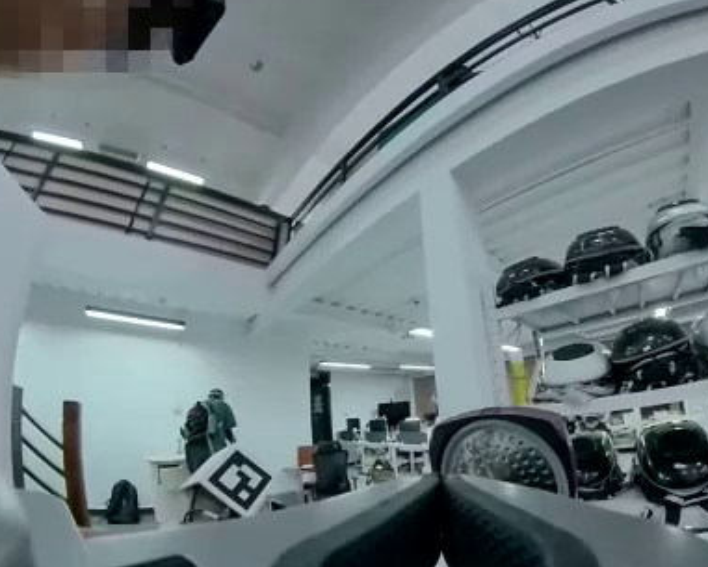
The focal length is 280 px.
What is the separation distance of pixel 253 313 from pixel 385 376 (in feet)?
13.789

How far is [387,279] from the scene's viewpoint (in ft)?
10.615

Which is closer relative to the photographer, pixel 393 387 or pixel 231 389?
pixel 231 389

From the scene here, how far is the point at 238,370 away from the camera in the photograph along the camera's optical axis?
4213 mm

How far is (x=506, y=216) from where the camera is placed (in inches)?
81.81

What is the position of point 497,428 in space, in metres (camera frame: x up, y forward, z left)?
(-0.230, 0.367, -0.220)

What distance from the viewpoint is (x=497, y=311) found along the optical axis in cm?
108.3

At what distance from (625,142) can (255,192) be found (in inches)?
234.49

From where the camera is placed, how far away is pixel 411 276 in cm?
312.8

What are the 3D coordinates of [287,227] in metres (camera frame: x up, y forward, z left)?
(0.757, 4.010, 0.913)

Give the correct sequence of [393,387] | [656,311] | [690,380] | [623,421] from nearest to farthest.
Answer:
[690,380] → [656,311] → [623,421] → [393,387]

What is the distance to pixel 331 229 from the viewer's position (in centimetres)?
238.1

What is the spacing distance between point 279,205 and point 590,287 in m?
5.182

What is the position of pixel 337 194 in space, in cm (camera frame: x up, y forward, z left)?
(68.6, 224.4, 14.3)

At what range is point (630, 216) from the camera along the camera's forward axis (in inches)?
68.00

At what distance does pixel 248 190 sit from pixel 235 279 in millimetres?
3259

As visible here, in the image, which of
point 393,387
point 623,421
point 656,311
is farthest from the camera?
point 393,387

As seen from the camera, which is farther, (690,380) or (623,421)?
(623,421)

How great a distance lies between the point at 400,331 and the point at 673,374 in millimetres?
4042

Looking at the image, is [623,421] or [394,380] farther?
[394,380]

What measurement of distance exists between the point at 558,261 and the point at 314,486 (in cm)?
436.3

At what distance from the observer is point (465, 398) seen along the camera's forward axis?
0.973m

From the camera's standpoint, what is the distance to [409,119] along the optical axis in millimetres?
2354
